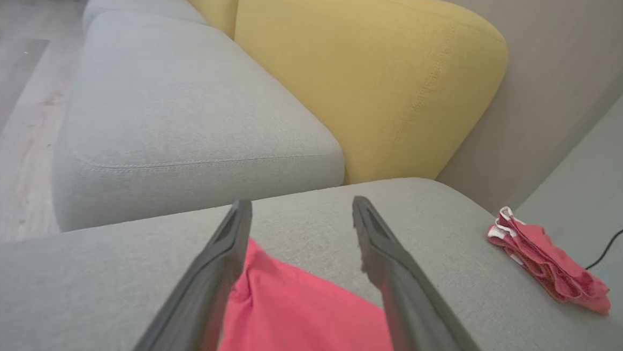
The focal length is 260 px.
Estimate the camera's range to the surface at (584, 24). -> 544 mm.
How far does the camera sit from the surface at (332, 148)? -> 629 mm.
Hey, which is nearer the camera, the surface at (455, 276) or the surface at (536, 88)? -> The surface at (455, 276).
In three-dimensional space, how far apart are the surface at (455, 276) and the surface at (76, 150)? -> 566 mm.
The surface at (536, 88) from the surface at (332, 148), distance? -> 503 mm.
Quick check: how far is the surface at (584, 24) from the surface at (212, 2)? -> 1618 mm.
